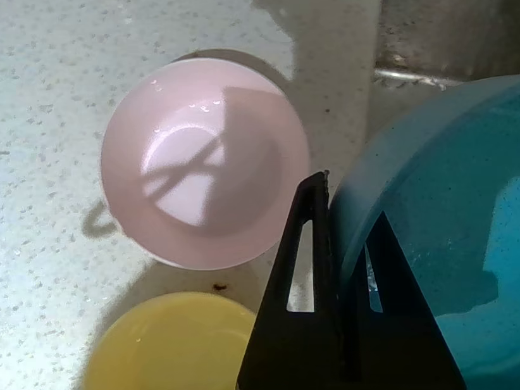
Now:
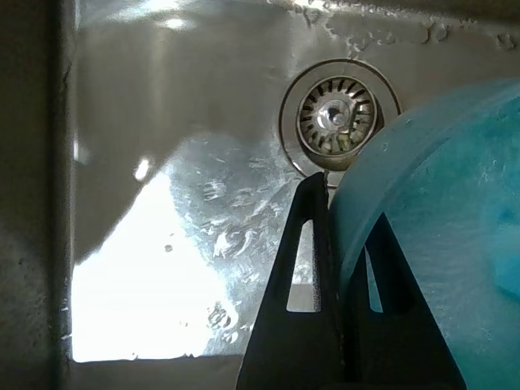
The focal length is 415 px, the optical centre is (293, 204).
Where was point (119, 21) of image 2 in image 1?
[387, 96]
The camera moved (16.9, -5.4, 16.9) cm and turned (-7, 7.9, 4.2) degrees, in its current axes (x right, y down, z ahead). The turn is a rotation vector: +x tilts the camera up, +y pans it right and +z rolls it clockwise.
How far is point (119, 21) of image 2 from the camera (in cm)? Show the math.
In image 1: (387, 96)
Lens distortion: small
Corrected for the turn = (387, 96) rotated by (7, -7.9, -4.2) degrees = (321, 38)
Shift in x = 321 − 119 = 202 px
Pixels from centre = 321 − 293 = 28 px
Depth = (focal length × move right − pixels from centre × move ahead) / shift = (415 × 16.9 − 28 × 16.9) / 202 = (7013.5 − 473.2) / 202 = 6540.3 / 202 = 32.4 cm
